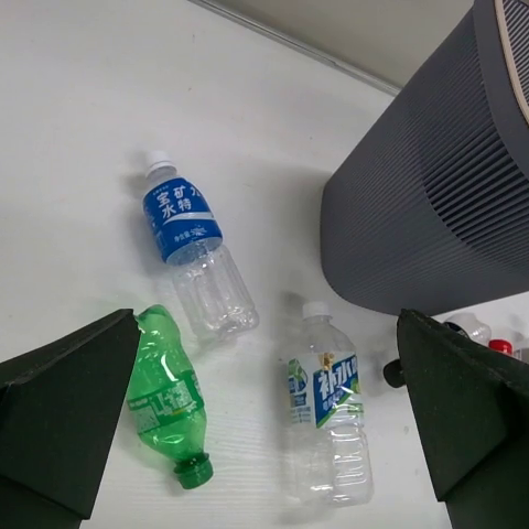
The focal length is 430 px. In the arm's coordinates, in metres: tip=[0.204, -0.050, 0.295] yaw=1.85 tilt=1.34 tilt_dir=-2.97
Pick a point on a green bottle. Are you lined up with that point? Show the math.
Green bottle: pixel (165, 402)
Spot straight below the gripper: (152, 402)
Error right in the picture ≈ 0.010 m
Error up in the picture ≈ 0.000 m
Picture right, in the arm's axes = (cos(yaw), sin(yaw)) = (cos(1.85), sin(1.85)) = (-0.276, 0.961)
Picture up, in the arm's axes = (-sin(yaw), cos(yaw)) = (-0.961, -0.276)
Move = error right × picture right + error up × picture up = 0.010 × (-0.276, 0.961) + 0.000 × (-0.961, -0.276) = (-0.003, 0.010) m
New position = tip + move = (0.204, -0.050) + (-0.003, 0.010) = (0.201, -0.040) m
Length of the move = √((-0.003)² + 0.010²) = 0.010 m
Lined up (within 0.02 m)? 0.010 < 0.02, so yes
